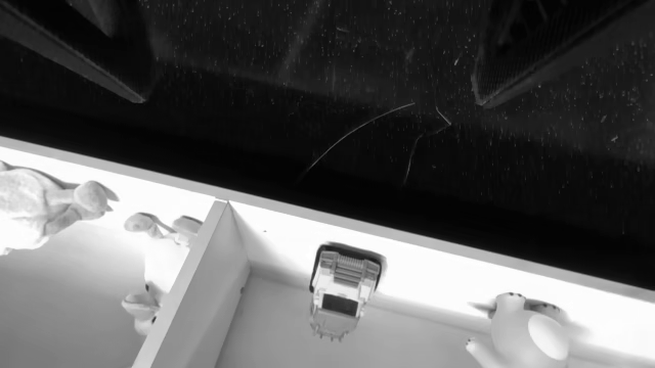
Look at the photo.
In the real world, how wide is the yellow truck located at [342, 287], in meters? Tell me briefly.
Roughly 0.053m.
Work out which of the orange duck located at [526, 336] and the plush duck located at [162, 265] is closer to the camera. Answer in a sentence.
The closer one is the orange duck.
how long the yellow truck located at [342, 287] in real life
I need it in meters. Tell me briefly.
Roughly 0.076m.
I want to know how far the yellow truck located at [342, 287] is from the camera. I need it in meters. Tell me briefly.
0.293m, roughly.
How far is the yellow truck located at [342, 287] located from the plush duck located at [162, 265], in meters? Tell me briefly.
Roughly 0.191m.
